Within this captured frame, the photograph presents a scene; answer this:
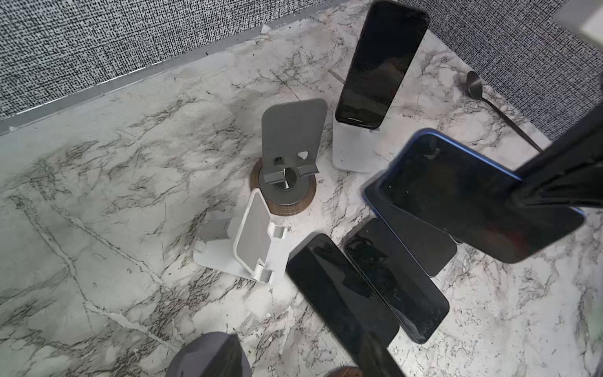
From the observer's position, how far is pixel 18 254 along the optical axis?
0.929 ft

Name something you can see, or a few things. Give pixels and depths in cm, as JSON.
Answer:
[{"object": "empty white stand", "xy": [251, 241], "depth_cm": 25.7}, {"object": "white block phone stand", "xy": [355, 147], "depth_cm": 41.8}, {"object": "spoon", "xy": [474, 86], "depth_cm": 52.6}]

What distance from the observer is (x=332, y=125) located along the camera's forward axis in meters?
0.438

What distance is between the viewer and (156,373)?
0.262 metres

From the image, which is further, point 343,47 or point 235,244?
point 343,47

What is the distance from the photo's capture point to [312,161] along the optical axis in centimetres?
32.4

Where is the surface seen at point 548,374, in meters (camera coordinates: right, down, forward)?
(0.320, 0.225, 0.334)

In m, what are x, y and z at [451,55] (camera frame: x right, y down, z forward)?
(0.323, -0.268, 0.579)

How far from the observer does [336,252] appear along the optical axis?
341 millimetres

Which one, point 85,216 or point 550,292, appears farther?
point 550,292

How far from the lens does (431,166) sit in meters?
0.212

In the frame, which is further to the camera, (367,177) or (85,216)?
(367,177)

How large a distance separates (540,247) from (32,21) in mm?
588

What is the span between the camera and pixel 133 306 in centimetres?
28.2

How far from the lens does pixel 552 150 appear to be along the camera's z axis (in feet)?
0.613

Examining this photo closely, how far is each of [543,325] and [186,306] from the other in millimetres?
474

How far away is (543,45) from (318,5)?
0.452 metres

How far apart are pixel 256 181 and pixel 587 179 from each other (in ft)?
1.032
